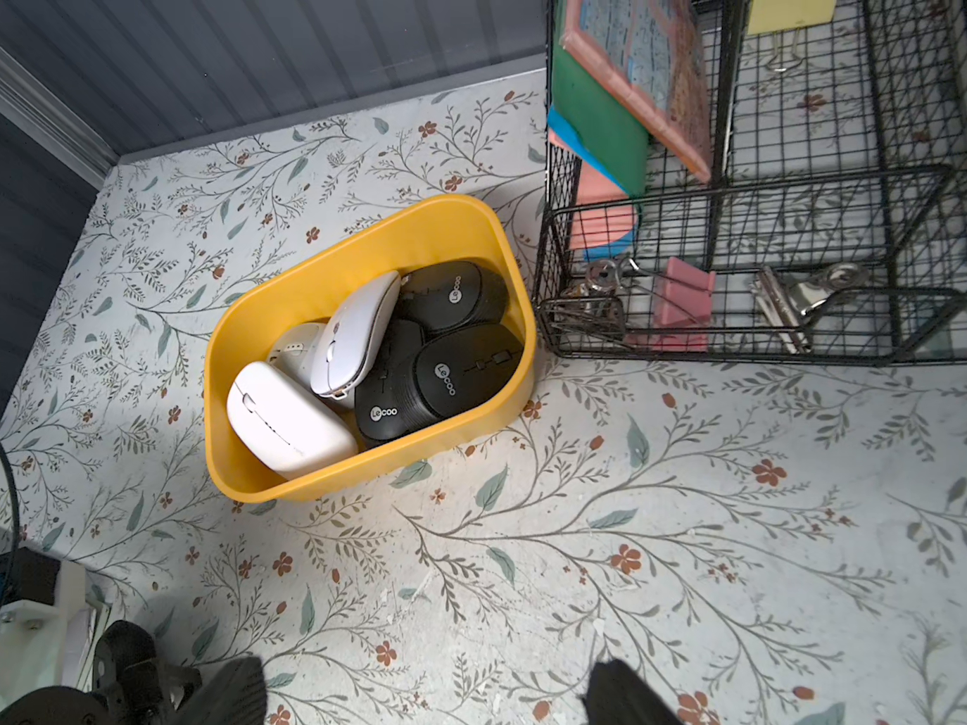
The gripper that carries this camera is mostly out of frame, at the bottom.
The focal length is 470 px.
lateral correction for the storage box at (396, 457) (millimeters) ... 24 to the left
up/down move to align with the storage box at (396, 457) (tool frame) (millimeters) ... 74 down
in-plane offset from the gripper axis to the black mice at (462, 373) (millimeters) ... 18 to the right, then 26 down
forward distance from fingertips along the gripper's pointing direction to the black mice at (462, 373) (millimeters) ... 221
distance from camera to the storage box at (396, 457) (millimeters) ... 309
